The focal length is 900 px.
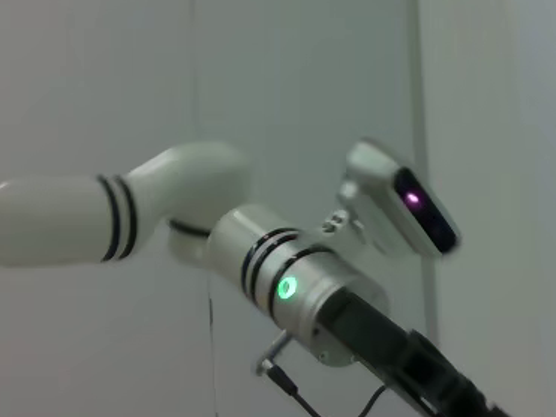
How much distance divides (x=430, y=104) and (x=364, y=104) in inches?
4.47

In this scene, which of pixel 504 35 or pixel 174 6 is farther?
pixel 174 6

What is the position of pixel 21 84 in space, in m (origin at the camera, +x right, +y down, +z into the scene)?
(-0.399, -0.194, 1.469)

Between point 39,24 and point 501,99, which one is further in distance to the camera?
point 39,24

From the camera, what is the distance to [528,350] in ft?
3.620

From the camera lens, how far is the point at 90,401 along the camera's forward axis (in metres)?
1.493

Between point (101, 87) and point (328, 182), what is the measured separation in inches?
15.37

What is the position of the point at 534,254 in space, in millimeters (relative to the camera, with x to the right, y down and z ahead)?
(308, 55, 1072)

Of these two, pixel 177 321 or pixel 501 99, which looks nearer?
pixel 501 99

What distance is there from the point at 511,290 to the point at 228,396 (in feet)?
1.790

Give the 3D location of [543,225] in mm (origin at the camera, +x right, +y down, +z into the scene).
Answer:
(311, 20, 1044)

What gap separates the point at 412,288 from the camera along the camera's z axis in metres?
1.471

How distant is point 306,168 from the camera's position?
147.5 cm

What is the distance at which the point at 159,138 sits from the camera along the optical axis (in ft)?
4.830

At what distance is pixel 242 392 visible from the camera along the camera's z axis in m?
1.483

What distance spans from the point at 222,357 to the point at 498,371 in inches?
18.64

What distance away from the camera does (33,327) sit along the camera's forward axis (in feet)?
4.879

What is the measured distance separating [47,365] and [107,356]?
9.4cm

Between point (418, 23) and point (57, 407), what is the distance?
0.848m

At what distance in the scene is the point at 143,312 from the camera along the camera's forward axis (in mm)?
1481

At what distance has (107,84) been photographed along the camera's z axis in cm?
147.0
